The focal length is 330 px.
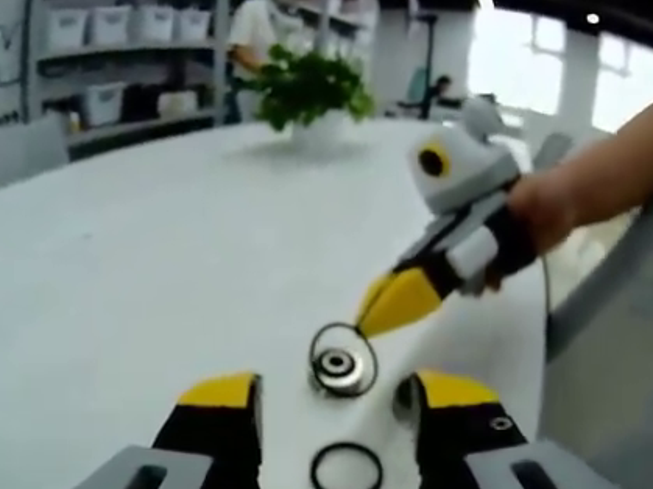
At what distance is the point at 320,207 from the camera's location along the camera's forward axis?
21.47 inches

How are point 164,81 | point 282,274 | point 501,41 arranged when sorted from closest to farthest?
point 282,274
point 164,81
point 501,41

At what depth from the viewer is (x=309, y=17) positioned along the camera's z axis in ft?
9.597

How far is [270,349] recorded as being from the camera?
271 mm

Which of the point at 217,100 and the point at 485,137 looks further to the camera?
the point at 217,100

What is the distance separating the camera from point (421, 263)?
197 mm

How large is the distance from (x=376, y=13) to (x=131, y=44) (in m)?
3.607

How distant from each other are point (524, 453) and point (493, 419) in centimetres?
2.0

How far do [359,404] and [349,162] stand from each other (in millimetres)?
674

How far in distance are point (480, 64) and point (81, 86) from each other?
4895 millimetres

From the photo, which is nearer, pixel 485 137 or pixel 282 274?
pixel 485 137

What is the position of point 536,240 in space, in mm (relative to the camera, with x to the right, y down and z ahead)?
(166, -1, 226)

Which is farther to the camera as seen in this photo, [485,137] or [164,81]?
[164,81]

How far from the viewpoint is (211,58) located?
2.485 m

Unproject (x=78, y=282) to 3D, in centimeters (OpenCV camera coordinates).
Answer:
(-29.9, 5.1, 31.9)

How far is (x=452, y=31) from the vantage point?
13.117 feet

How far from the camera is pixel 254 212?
51.9 cm

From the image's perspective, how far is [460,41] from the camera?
4003 millimetres

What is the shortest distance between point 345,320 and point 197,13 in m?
2.394

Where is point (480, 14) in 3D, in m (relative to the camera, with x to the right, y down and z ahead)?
(2.305, -3.378, 3.681)

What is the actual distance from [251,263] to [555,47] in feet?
17.451

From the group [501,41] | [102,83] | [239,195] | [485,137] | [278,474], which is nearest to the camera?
[278,474]

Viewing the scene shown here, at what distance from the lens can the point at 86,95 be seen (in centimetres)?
157.3
